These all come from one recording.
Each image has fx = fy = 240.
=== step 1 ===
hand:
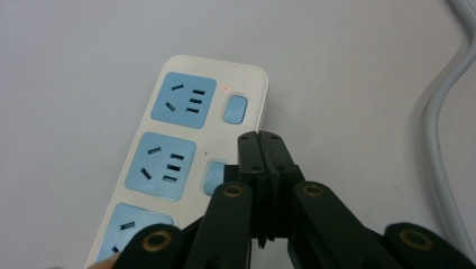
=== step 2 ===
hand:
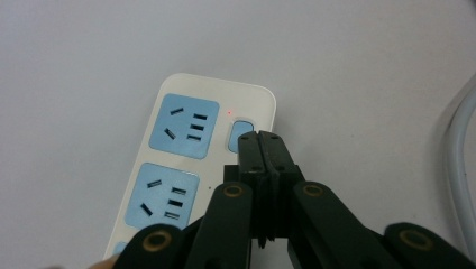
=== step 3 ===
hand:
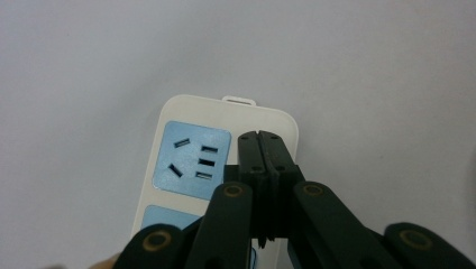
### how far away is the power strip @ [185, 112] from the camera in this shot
It's 12.3 cm away.

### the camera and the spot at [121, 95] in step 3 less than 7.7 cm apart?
no

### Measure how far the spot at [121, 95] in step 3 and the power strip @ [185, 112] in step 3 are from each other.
Somewhere around 6.5 cm.

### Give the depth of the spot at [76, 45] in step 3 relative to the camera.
The camera is 17.2 cm from the spot at [76, 45] in step 3.

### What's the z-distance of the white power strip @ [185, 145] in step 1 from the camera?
The white power strip @ [185, 145] in step 1 sits about 13.9 cm away.

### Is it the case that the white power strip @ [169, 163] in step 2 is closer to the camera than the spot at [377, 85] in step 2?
yes

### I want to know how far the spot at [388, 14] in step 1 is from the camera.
Roughly 19.4 cm.

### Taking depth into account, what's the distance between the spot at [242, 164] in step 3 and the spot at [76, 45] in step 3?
16.5 cm

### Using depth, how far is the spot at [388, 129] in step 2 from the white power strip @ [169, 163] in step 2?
13.7 cm or so.

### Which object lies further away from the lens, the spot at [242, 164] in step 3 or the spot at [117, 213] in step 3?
It would be the spot at [117, 213] in step 3.

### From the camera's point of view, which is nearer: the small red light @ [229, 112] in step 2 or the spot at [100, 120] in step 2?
The small red light @ [229, 112] in step 2 is closer to the camera.

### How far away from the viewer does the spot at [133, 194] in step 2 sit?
I'd estimate 13.0 cm.

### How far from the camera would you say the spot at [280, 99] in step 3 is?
14.9 cm, roughly.

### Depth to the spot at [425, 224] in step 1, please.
14.4 cm, roughly.

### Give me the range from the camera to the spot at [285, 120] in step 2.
16.3 cm or so.

